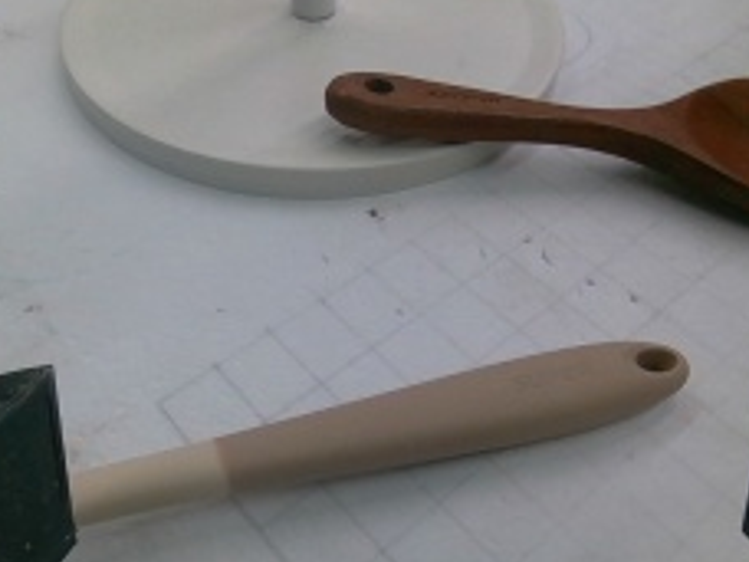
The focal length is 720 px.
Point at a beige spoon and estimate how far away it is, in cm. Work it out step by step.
Location: (395, 432)
Opposite edges: (371, 394), (387, 471)
Apparent size = sqrt((387 - 371)^2 + (471 - 394)^2) = 79 px
Real size ≈ 2.0 cm
Distance from the camera = focal length * real size / apparent size = 720 * 2.0 / 79 = 18.2 cm
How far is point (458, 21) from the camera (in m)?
0.30
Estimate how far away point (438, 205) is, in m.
0.25
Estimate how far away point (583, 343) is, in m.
0.21
